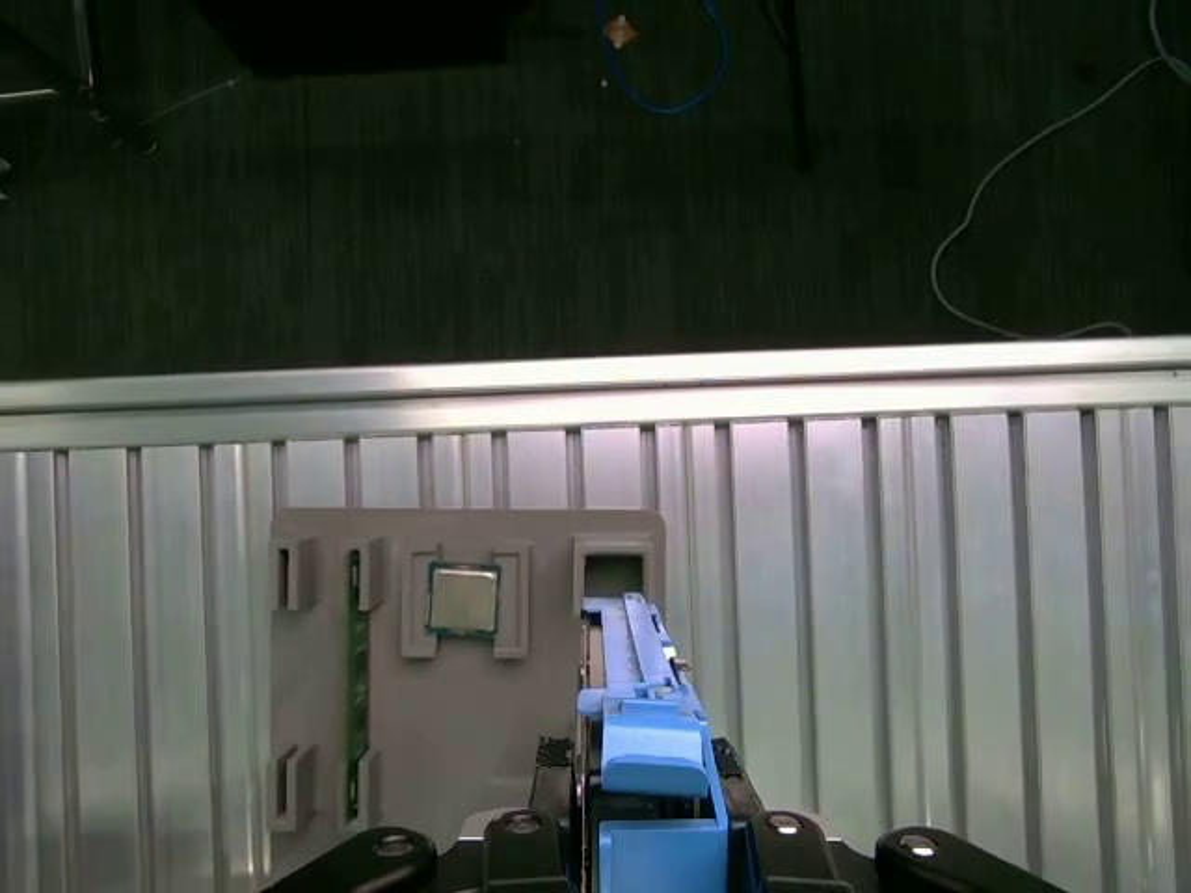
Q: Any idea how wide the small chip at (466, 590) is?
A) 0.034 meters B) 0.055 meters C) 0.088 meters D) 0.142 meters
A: A
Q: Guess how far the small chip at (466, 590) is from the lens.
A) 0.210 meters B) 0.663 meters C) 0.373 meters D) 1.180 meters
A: C
